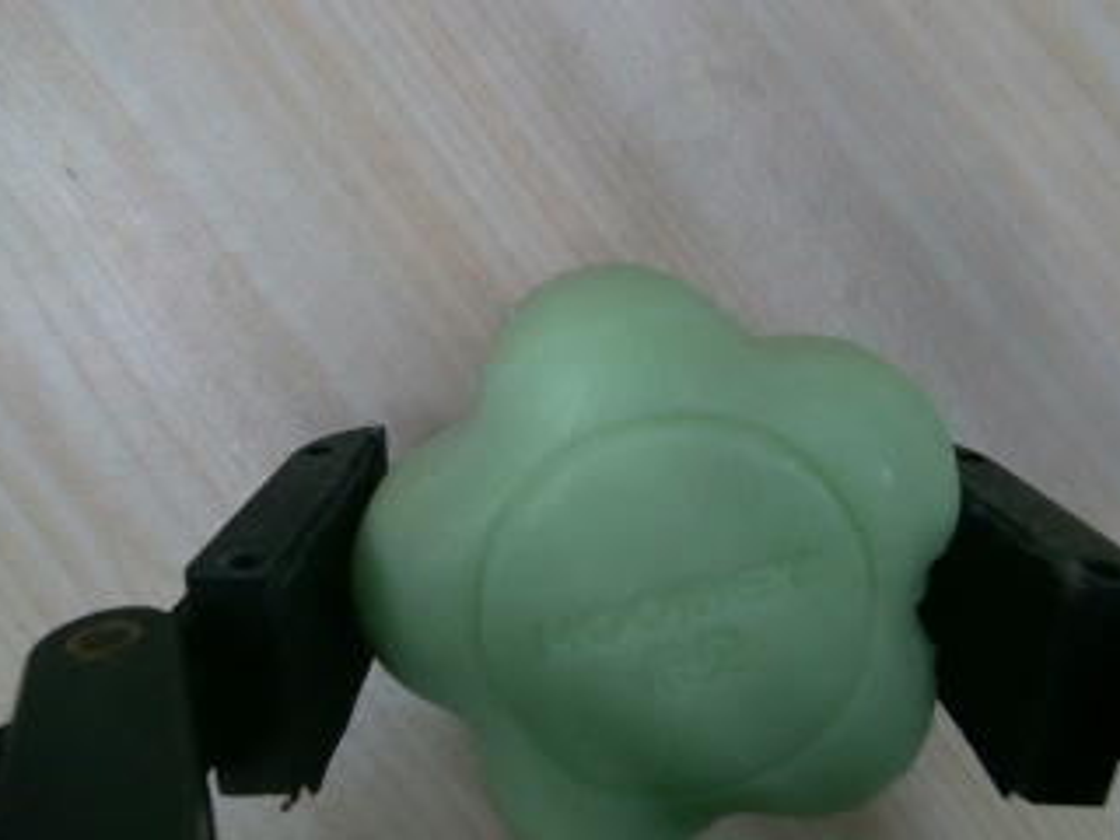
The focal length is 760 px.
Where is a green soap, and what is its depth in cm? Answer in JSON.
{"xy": [645, 551], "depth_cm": 6.6}
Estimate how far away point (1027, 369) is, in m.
0.113
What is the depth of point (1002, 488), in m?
0.078
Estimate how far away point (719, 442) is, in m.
0.066
